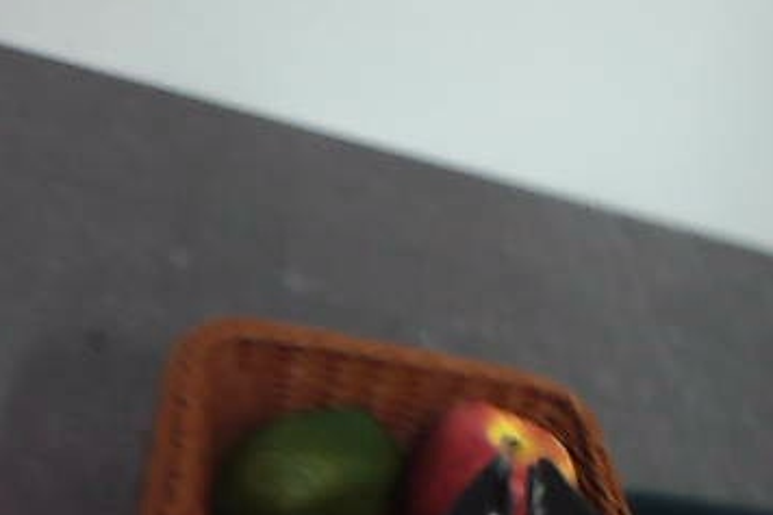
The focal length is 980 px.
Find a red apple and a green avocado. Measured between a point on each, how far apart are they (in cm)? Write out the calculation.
Red apple: at (478, 431), depth ≈ 40.9 cm
Green avocado: at (305, 485), depth ≈ 37.7 cm
Gap across the image ≈ 6.6 cm
Depth gap = 40.9 - 37.7 = 3.2 cm
Total distance = √(gap across the image² + depth gap²) = √(6.6² + 3.2²) = 7.3 cm
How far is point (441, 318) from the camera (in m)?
0.61
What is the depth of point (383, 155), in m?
0.76
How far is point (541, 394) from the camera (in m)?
0.47
